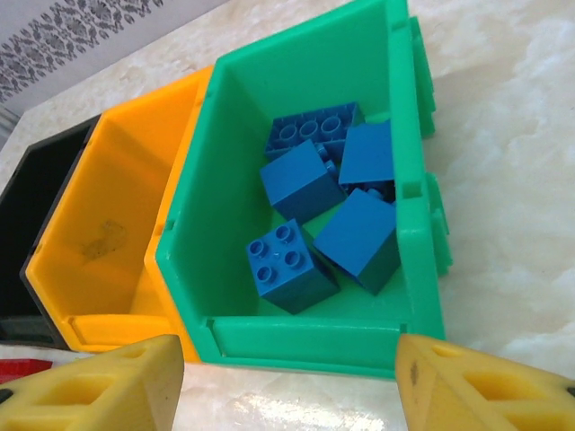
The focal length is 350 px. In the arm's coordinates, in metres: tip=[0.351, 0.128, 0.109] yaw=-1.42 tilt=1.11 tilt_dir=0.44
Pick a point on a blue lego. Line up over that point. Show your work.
Blue lego: pixel (292, 278)
Spot straight below the gripper: (371, 384)
Error right in the picture ~ -0.029 m
Error up in the picture ~ 0.048 m
Picture right, in the arm's axes = (cos(yaw), sin(yaw)) = (cos(-1.42), sin(-1.42)) = (0.150, -0.989)
Picture up, in the arm's axes = (-sin(yaw), cos(yaw)) = (0.989, 0.150)
Move = error right * picture right + error up * picture up = -0.029 * (0.150, -0.989) + 0.048 * (0.989, 0.150) = (0.043, 0.036) m
Target = tip + move = (0.351, 0.128) + (0.043, 0.036) = (0.394, 0.164) m
Distance to move = sqrt(0.043**2 + 0.036**2) = 0.056 m
Lined up already (within 0.02 m)? 0.056 >= 0.02, so no
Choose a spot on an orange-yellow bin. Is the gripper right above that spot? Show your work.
Orange-yellow bin: pixel (106, 301)
Spot straight below the gripper: (371, 384)
Error right in the picture ~ -0.192 m
Error up in the picture ~ 0.071 m
Picture right, in the arm's axes = (cos(yaw), sin(yaw)) = (cos(-1.42), sin(-1.42)) = (0.150, -0.989)
Picture up, in the arm's axes = (-sin(yaw), cos(yaw)) = (0.989, 0.150)
Move = error right * picture right + error up * picture up = -0.192 * (0.150, -0.989) + 0.071 * (0.989, 0.150) = (0.041, 0.201) m
Target = tip + move = (0.351, 0.128) + (0.041, 0.201) = (0.392, 0.329) m
Distance to move = sqrt(0.041**2 + 0.201**2) = 0.205 m
Lined up (within 0.02 m)? 0.205 >= 0.02, so no
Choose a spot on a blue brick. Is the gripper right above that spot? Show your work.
Blue brick: pixel (300, 180)
Spot straight below the gripper: (371, 384)
Error right in the picture ~ -0.025 m
Error up in the picture ~ 0.110 m
Picture right, in the arm's axes = (cos(yaw), sin(yaw)) = (cos(-1.42), sin(-1.42)) = (0.150, -0.989)
Picture up, in the arm's axes = (-sin(yaw), cos(yaw)) = (0.989, 0.150)
Move = error right * picture right + error up * picture up = -0.025 * (0.150, -0.989) + 0.110 * (0.989, 0.150) = (0.105, 0.041) m
Target = tip + move = (0.351, 0.128) + (0.105, 0.041) = (0.456, 0.169) m
Distance to move = sqrt(0.105**2 + 0.041**2) = 0.113 m
Lined up (within 0.02 m)? 0.113 >= 0.02, so no
